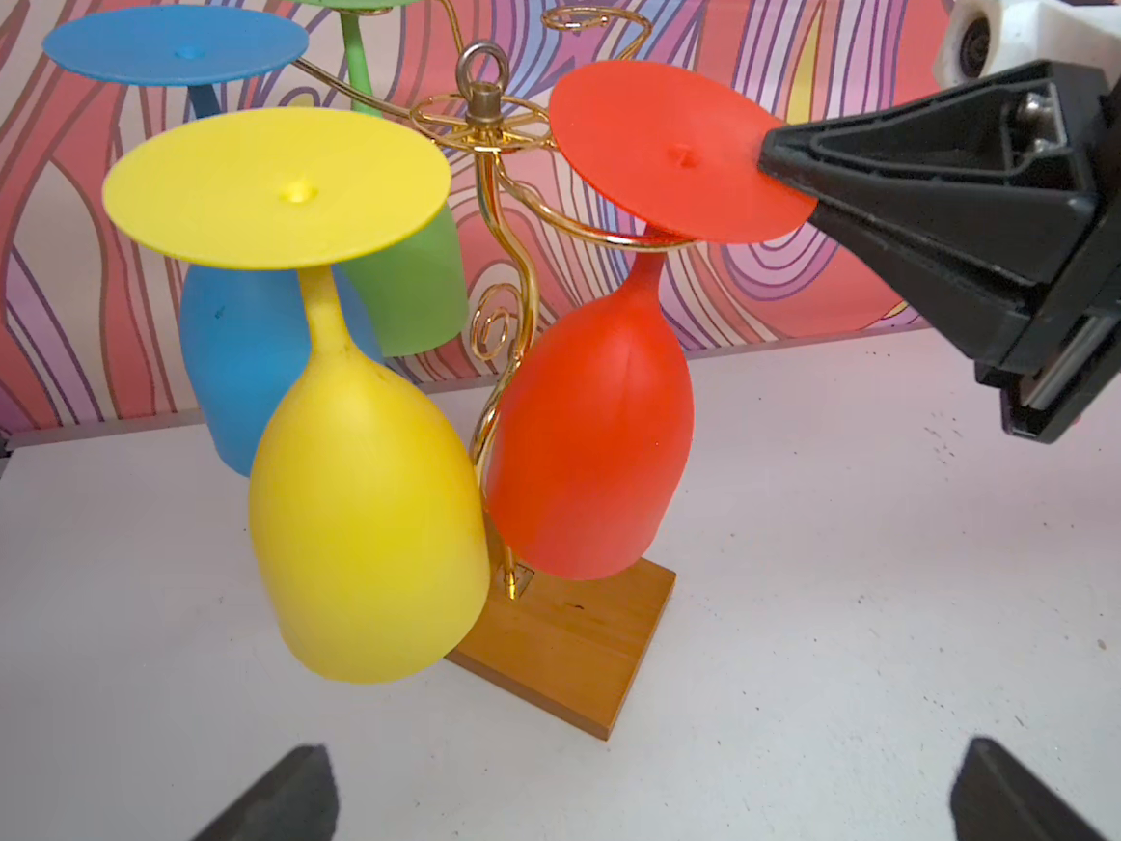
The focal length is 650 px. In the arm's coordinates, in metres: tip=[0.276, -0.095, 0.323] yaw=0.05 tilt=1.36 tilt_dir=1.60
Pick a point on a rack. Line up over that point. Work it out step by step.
Rack: pixel (481, 112)
Going straight down, the gripper lands: below the image
Offset right in the image ≈ -0.060 m
Offset up in the image ≈ 0.224 m
Image right, in the arm's axes = (cos(yaw), sin(yaw)) = (cos(0.05), sin(0.05)) = (0.999, 0.050)
Image up, in the arm's axes = (-sin(yaw), cos(yaw)) = (-0.050, 0.999)
Move = offset right · image right + offset up · image up = -0.060 · (0.999, 0.050) + 0.224 · (-0.050, 0.999) = (-0.071, 0.221) m
New position = tip + move = (0.276, -0.095) + (-0.071, 0.221) = (0.205, 0.126) m
Distance to move = √((-0.071)² + 0.221²) = 0.232 m
Lined up already (within 0.02 m)? 0.232 ≥ 0.02, so no
